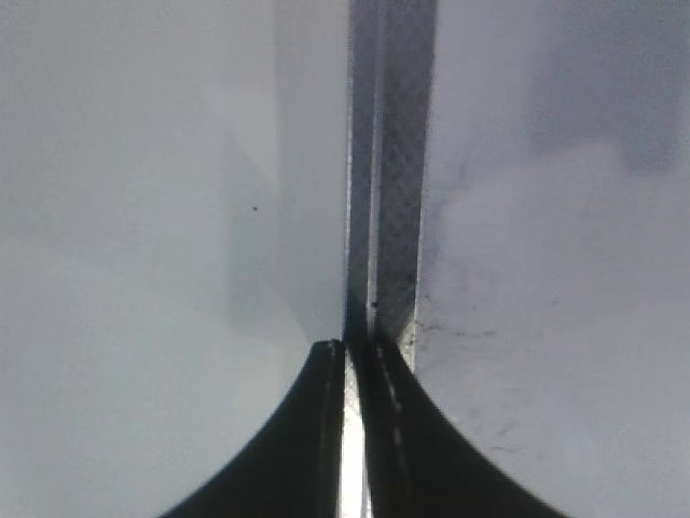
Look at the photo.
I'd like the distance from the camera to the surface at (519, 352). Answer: 124 millimetres
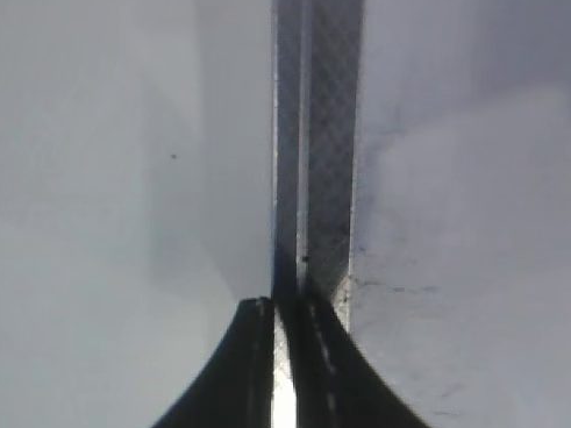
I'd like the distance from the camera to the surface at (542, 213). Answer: 118 millimetres
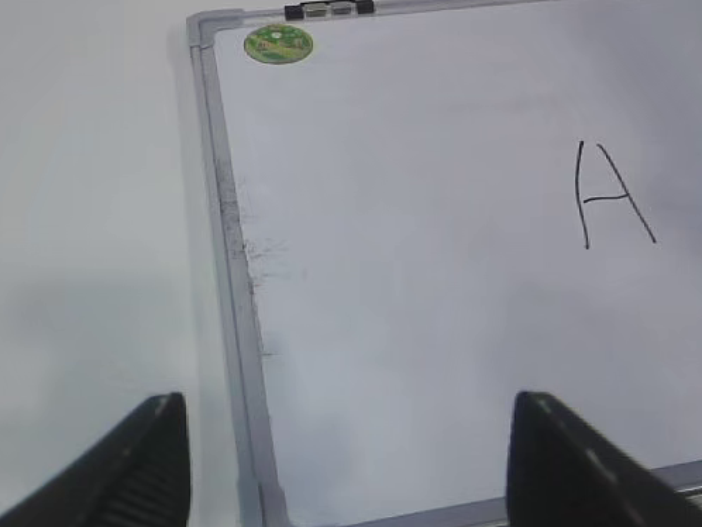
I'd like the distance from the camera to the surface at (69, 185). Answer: 443 millimetres
